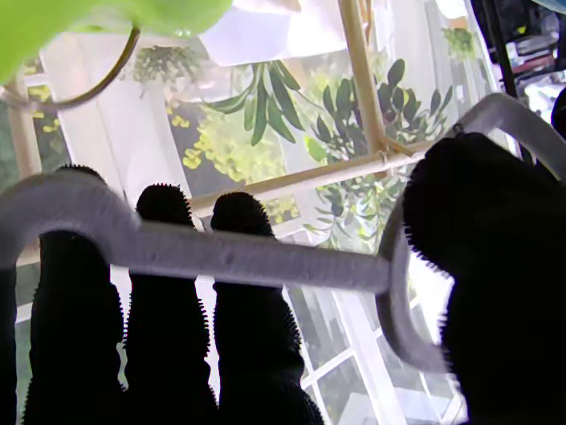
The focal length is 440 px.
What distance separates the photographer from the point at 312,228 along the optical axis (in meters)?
0.638

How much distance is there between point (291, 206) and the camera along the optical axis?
606mm

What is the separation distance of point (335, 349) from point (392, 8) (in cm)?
53.0

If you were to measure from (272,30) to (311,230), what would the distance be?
28.4cm

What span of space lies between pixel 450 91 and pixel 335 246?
13.99 inches

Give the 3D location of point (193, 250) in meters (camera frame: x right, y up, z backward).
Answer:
(-0.020, -0.008, -0.096)

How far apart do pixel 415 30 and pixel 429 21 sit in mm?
36

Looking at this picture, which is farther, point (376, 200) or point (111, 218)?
point (376, 200)

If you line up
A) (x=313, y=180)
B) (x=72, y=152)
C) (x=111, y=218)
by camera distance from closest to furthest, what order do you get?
(x=111, y=218)
(x=313, y=180)
(x=72, y=152)

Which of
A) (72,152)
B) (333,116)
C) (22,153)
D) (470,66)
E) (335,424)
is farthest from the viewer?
(470,66)

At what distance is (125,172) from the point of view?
0.439m

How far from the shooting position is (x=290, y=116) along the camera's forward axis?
63.7 centimetres

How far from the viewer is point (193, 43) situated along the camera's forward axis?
1.752 ft

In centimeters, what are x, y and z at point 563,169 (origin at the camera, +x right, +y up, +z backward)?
(8.9, 1.4, -16.8)

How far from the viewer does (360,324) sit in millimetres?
664

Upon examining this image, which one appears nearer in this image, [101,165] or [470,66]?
[101,165]

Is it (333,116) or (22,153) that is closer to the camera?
(22,153)

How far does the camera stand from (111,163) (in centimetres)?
43.0

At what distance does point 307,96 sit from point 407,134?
20.0 cm

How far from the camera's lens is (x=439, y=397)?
28.89 inches

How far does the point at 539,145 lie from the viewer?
16.7cm

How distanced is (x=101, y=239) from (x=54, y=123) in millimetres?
378

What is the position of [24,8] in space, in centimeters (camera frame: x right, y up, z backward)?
(-3.6, 2.9, -5.5)
